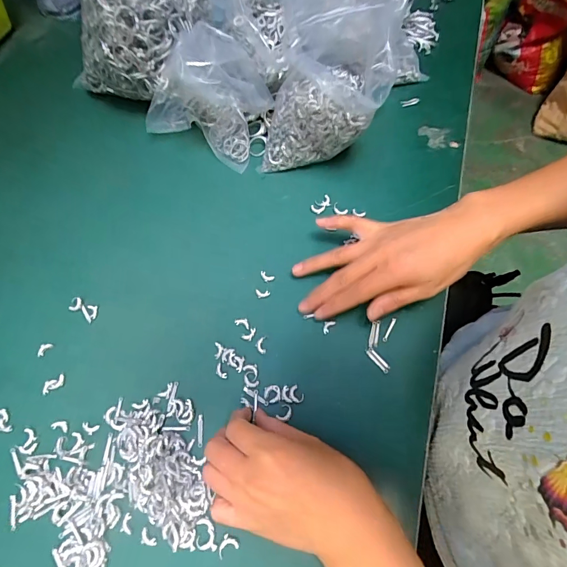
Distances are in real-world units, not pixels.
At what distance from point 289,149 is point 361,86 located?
9.1cm

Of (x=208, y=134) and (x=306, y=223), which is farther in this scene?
(x=208, y=134)

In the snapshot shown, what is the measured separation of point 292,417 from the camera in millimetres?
302

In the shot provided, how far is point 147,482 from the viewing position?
10.94 inches

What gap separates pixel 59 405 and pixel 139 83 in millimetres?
333

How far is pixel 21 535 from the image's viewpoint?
27.2 centimetres

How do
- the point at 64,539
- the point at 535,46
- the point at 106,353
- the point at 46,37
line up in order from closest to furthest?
the point at 64,539
the point at 106,353
the point at 46,37
the point at 535,46

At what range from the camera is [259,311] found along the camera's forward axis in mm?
339

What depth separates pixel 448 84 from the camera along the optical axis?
0.455 m

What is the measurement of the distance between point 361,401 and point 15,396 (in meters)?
0.289

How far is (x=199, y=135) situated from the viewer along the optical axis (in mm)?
420

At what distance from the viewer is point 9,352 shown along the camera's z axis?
325 mm

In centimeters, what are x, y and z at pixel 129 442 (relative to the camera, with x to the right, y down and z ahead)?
(-12.1, 12.5, 29.1)

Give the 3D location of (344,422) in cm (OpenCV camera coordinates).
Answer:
(4.9, 11.2, 29.8)

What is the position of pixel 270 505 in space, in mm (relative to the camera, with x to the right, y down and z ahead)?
(-8, 135, 225)

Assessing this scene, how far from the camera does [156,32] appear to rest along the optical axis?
0.370 meters

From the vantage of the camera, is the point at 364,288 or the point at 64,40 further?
the point at 64,40

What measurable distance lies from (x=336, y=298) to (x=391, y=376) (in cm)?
8.0

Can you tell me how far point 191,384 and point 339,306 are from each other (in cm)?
14.2

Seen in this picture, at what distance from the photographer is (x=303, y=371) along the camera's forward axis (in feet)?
1.042

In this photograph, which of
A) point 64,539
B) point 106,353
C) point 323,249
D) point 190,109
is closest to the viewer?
point 64,539

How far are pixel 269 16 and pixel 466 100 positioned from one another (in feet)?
0.812

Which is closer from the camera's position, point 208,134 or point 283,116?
point 283,116
